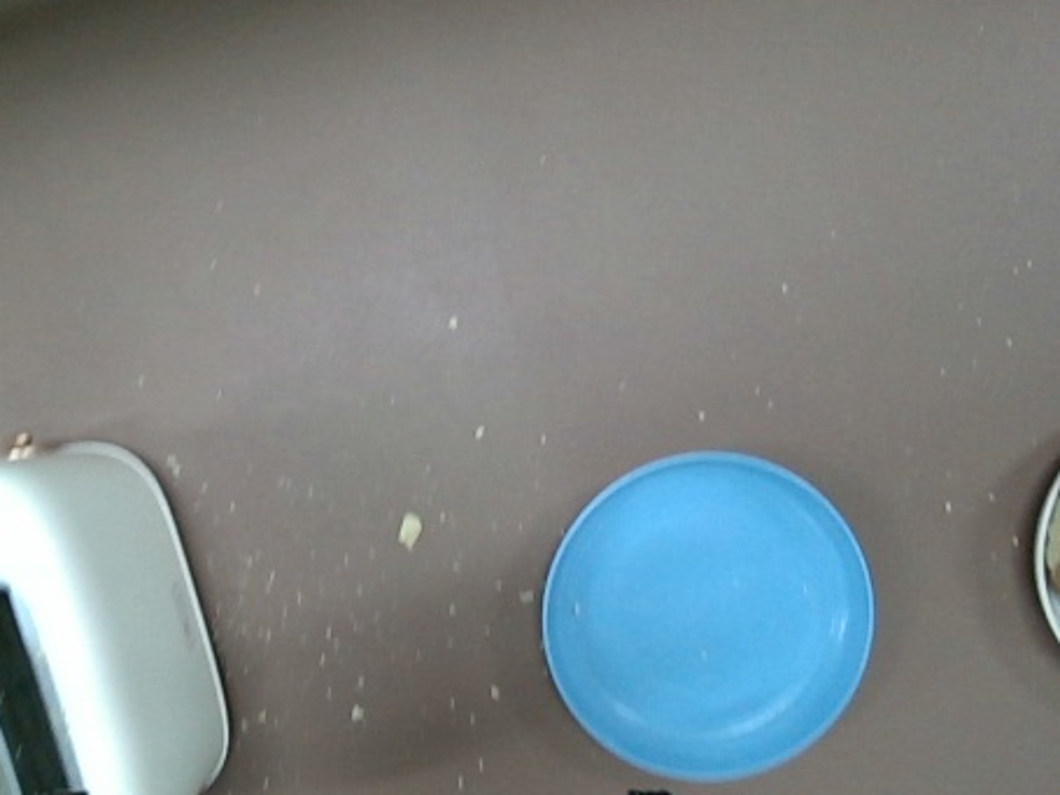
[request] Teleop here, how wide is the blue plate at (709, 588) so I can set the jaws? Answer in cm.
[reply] 19.9 cm
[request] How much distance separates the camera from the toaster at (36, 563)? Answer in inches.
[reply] 16.6 in
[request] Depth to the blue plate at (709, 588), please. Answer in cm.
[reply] 56.3 cm
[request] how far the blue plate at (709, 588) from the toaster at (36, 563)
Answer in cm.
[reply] 38.9 cm
